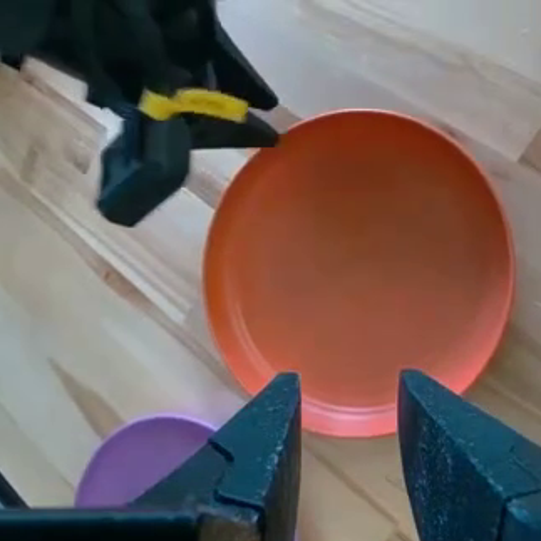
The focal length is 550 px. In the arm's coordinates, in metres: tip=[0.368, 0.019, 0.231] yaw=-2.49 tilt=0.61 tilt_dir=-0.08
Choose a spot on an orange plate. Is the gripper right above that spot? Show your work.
Orange plate: at (360, 265)
Where the gripper would land: (496, 346)
Error right in the image ≈ -0.085 m
Error up in the image ≈ 0.048 m
Image right, in the arm's axes = (cos(yaw), sin(yaw)) = (cos(-2.49), sin(-2.49)) = (-0.795, -0.606)
Image up, in the arm's axes = (-sin(yaw), cos(yaw)) = (0.606, -0.795)
Move = error right × image right + error up × image up = -0.085 × (-0.795, -0.606) + 0.048 × (0.606, -0.795) = (0.097, 0.013) m
Goal = tip + move = (0.368, 0.019) + (0.097, 0.013) = (0.465, 0.032) m
Distance to move = √(0.097² + 0.013²) = 0.098 m
Lined up (within 0.02 m)? 0.098 ≥ 0.02, so no
